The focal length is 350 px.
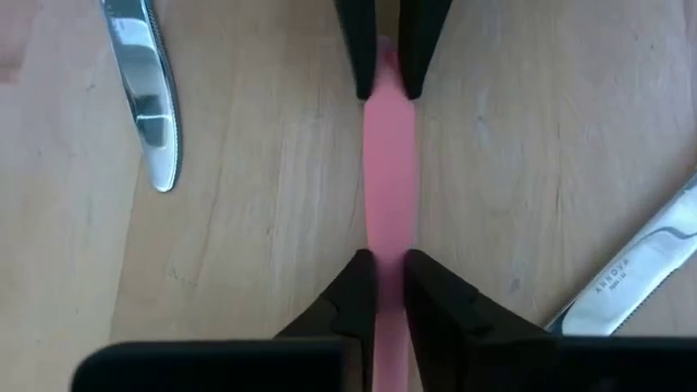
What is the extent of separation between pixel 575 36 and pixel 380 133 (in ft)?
0.254

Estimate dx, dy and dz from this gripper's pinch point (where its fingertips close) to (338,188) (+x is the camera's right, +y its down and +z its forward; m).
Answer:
(-0.014, -0.022, 0.001)

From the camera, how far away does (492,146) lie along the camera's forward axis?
11.3 cm

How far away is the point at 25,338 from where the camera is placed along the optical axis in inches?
4.02

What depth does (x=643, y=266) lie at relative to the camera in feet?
0.336

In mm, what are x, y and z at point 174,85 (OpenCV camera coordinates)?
(-59, -38, 116)

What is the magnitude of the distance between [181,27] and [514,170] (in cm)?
12.1

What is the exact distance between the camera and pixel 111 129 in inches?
4.47

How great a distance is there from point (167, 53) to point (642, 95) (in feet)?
0.524

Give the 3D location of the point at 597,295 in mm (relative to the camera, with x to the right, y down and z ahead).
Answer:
(72, 28, 102)

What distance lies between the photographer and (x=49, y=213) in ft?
0.357

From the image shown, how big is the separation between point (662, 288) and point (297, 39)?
137mm

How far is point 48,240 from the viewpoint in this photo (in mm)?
107

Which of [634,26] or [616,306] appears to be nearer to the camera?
[616,306]

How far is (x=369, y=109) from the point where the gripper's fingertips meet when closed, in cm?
4.8

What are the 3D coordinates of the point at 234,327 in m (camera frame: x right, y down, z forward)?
(-0.034, 0.037, 0.103)

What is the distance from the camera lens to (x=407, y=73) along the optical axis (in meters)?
0.104

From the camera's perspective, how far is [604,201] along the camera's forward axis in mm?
110

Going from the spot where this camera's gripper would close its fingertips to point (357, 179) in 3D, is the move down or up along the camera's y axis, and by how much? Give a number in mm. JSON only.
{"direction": "up", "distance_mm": 26}

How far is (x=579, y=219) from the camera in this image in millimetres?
109

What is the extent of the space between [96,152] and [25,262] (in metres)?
0.039

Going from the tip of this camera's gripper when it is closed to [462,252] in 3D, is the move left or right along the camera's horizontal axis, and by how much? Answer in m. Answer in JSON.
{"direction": "right", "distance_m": 0.024}
